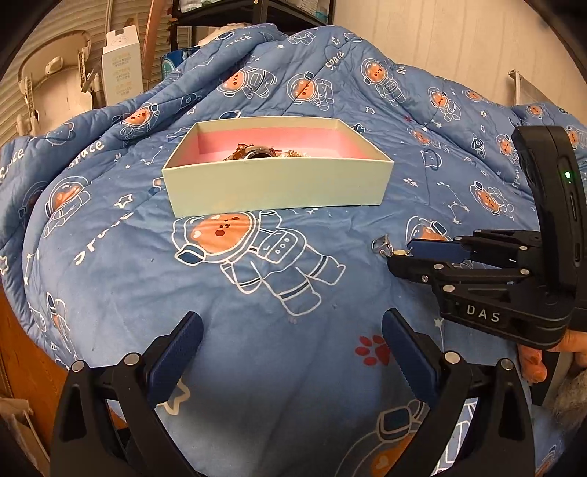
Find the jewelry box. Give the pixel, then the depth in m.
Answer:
(279, 187), 0.180 m

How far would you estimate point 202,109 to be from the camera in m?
0.35

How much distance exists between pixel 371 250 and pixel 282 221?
0.07m

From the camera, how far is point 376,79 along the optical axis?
15.80 inches

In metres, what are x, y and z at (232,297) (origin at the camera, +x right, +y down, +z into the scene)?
(-0.036, 0.030, 0.129)

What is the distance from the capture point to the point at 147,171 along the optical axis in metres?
0.23

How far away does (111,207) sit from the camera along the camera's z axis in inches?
6.87

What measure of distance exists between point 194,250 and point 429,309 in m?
0.17

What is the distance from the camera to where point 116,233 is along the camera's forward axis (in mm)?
151

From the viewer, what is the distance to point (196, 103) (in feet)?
1.18

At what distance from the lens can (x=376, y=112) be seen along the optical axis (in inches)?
17.20

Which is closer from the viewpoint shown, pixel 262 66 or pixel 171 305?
pixel 171 305

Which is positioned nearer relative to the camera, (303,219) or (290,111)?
(303,219)

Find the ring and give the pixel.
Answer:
[382,244]

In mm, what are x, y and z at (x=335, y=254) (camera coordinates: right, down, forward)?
(31, 5, 164)

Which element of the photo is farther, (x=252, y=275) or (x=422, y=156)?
(x=422, y=156)

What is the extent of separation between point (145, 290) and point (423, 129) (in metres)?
0.63

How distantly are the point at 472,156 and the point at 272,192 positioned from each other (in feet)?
1.90

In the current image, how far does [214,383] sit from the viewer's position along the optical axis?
92 mm
